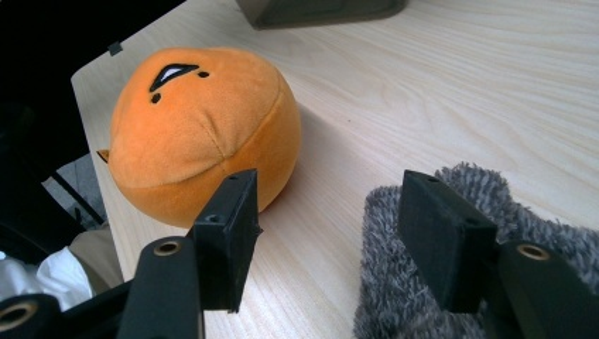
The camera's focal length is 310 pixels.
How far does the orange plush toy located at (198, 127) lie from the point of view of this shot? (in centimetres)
14.6 centimetres.
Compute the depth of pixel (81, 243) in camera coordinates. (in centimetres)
37.1 centimetres.
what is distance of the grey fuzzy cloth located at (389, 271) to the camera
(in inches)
5.4 inches.
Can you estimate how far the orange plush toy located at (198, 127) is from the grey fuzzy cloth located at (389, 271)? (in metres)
0.111 metres.
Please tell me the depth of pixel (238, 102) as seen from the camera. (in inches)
6.1 inches.
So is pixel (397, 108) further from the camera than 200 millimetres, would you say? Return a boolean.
True
